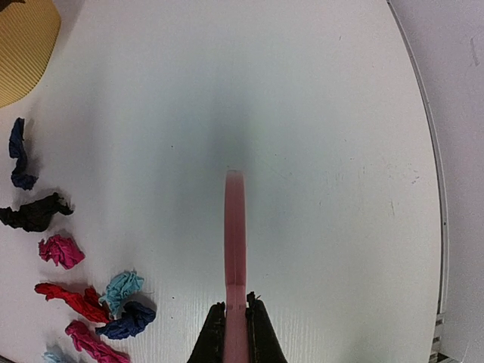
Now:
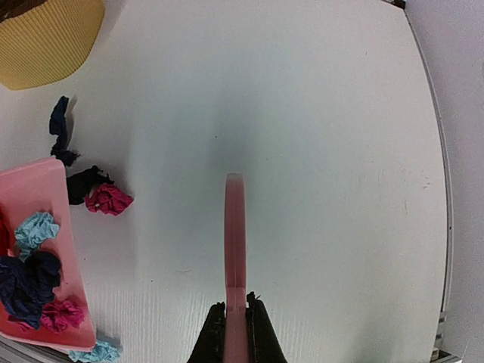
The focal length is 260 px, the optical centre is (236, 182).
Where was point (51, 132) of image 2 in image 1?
[11, 156]
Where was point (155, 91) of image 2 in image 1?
[110, 103]
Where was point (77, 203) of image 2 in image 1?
[40, 230]
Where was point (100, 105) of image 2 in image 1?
[57, 123]
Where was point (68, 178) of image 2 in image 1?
[30, 204]
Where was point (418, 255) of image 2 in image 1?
[410, 258]
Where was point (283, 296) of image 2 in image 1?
hidden
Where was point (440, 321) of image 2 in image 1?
[437, 323]
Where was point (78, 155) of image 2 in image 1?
[37, 178]
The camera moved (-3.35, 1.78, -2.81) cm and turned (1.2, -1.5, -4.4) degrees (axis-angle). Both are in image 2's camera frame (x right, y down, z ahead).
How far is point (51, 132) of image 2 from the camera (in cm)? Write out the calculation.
Match in image 1: (11, 156)
Lens distortion: too large to triangulate
Depth ≈ 29.1 cm
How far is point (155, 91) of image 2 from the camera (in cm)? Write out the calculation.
Match in image 1: (110, 103)
Lens distortion: too large to triangulate
Depth ≈ 32.6 cm
